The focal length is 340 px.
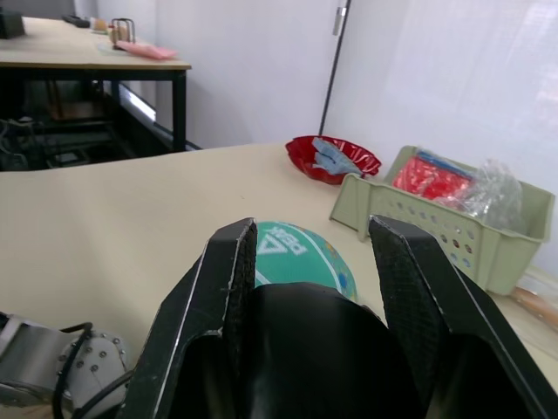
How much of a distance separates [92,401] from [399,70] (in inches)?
37.59

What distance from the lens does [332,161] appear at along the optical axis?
83.0cm

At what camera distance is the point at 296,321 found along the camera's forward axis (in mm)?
72

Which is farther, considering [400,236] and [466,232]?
[466,232]

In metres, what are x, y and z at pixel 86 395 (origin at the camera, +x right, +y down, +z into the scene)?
(-0.153, 0.149, 0.263)

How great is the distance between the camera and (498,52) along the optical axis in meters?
0.729

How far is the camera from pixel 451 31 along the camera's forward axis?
2.608 ft

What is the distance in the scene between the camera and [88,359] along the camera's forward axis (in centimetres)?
28.3

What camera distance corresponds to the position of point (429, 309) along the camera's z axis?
2.42 inches

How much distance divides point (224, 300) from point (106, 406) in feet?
0.899

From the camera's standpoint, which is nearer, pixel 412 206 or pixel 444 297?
pixel 444 297

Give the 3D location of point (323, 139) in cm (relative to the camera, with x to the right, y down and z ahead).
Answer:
(11.9, -18.8, 94.7)

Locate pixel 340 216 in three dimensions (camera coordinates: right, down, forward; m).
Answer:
(0.112, 0.017, 0.636)

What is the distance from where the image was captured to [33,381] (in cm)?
26.8

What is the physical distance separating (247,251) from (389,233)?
0.115ft

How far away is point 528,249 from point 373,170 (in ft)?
1.292

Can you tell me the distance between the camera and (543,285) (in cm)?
55.5

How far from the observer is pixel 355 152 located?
913 millimetres

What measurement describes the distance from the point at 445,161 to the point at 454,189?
86 mm

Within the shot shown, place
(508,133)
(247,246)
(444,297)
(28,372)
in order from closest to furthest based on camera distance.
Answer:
1. (444,297)
2. (247,246)
3. (28,372)
4. (508,133)

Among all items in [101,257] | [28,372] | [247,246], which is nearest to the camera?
[247,246]

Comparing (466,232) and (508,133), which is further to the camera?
(508,133)

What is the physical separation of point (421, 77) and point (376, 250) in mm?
910
